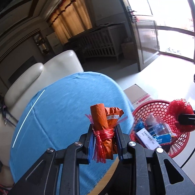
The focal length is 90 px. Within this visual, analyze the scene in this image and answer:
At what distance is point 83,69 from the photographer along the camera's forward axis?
233.0 centimetres

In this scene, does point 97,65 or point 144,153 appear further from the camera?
point 97,65

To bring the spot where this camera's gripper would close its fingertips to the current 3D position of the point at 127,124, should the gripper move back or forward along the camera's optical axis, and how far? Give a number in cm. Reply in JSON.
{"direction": "forward", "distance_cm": 12.4}

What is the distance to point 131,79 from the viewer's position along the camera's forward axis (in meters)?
1.361

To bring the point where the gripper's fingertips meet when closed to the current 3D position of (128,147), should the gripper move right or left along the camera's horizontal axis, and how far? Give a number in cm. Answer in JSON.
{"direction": "right", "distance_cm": 1.9}

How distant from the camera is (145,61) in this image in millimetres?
1399

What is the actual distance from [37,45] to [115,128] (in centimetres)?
517.4

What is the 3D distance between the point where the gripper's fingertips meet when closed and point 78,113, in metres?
0.250

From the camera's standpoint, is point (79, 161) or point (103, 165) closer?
point (79, 161)

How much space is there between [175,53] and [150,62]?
94.3 centimetres

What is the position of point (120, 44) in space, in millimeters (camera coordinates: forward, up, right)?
(1724, 1167, 486)

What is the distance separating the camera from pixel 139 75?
1.368 meters

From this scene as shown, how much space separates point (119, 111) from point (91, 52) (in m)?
2.415

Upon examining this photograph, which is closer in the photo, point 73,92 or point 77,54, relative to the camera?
point 73,92

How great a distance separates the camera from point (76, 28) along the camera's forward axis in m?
2.540

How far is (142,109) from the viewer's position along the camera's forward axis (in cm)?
33.8

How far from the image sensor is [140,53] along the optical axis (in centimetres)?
123.9

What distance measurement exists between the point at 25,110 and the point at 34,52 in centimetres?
436.6

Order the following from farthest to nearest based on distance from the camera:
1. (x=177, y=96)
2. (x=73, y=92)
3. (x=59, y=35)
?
(x=59, y=35) > (x=177, y=96) > (x=73, y=92)

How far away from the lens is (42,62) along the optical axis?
150.49 inches

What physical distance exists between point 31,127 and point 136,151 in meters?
0.580

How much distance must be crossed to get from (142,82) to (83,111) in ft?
3.824

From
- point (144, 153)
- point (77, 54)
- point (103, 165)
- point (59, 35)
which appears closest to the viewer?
point (144, 153)

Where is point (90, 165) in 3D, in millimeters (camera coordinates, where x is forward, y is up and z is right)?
(199, -185, -22)

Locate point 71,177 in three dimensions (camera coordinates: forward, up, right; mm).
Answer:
(40, -49, -18)

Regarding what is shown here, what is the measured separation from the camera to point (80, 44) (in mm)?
2215

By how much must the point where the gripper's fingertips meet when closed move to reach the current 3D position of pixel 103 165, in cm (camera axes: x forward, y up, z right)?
(6.2, -13.3, 0.4)
